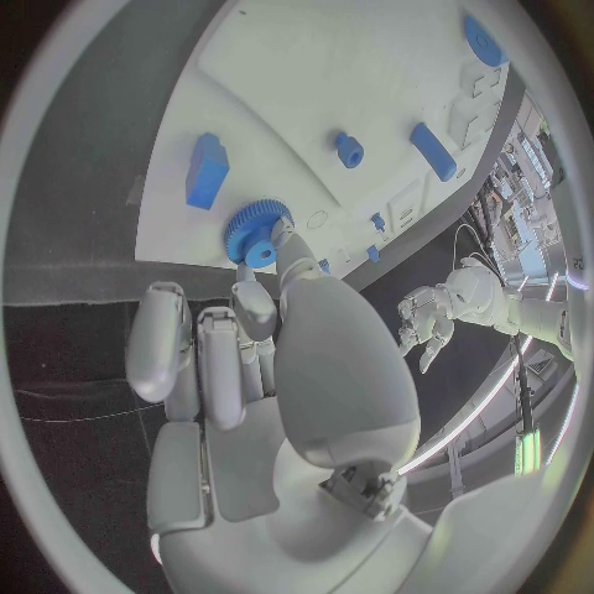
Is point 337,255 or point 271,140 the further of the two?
point 337,255

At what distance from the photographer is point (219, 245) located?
0.453 ft

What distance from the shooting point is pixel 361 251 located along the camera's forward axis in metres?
0.304

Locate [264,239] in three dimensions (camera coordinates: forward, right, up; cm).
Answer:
(11.8, -2.0, 3.4)

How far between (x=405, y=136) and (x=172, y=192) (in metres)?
0.165

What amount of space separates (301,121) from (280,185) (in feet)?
0.160

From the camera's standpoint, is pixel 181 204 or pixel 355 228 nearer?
pixel 181 204

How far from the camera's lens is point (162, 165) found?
6.1cm

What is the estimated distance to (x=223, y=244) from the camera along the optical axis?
0.139m

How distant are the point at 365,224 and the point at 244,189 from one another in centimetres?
18.0

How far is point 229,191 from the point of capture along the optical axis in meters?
0.097

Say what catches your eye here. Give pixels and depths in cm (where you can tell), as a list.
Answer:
- gear [256,234]: 11.8 cm
- short bar [432,151]
- blue block [207,168]: 5.4 cm
- small peg [349,149]: 7.2 cm

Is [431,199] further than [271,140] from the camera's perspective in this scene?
Yes

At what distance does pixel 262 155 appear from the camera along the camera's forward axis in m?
0.086

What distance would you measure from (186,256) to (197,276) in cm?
3.4

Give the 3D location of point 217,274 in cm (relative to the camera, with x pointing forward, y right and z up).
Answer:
(17.6, -8.4, 2.1)

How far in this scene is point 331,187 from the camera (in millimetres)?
112

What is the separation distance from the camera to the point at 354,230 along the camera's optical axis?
0.718 feet
